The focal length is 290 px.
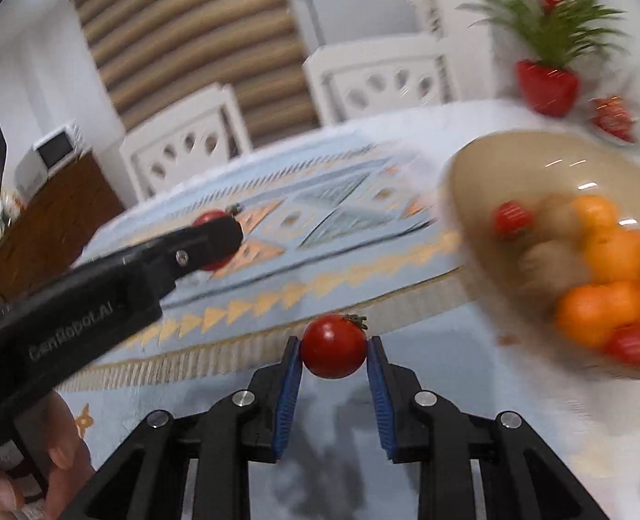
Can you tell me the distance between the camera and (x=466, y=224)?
19.6 cm

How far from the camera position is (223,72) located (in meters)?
1.38

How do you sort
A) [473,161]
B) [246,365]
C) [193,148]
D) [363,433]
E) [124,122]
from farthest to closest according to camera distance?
[124,122], [193,148], [473,161], [246,365], [363,433]

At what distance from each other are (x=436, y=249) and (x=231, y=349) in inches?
7.13

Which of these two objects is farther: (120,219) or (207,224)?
(120,219)

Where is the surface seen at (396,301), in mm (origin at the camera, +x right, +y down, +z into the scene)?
(54, 29, 195)

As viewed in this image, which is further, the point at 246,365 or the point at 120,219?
the point at 120,219

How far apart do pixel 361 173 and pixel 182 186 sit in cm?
41.5

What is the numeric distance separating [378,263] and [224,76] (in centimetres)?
172.7

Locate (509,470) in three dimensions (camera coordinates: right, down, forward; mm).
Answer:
(44, 49, 42)

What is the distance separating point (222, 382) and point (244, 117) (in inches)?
68.81

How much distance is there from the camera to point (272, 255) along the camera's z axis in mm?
270

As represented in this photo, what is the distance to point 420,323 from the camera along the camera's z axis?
177 mm

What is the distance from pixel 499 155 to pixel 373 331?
0.678 feet

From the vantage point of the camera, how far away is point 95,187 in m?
1.35

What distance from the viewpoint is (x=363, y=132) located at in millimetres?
472

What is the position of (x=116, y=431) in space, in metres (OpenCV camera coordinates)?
(-0.186, 0.149, 0.172)

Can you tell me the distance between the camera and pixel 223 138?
25.81 inches

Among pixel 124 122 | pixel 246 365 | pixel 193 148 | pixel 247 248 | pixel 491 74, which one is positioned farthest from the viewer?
pixel 124 122

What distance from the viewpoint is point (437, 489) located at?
0.04 m

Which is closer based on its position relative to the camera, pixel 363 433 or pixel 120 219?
pixel 363 433

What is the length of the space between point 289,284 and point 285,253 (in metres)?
0.04

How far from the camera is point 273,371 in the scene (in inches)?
3.74
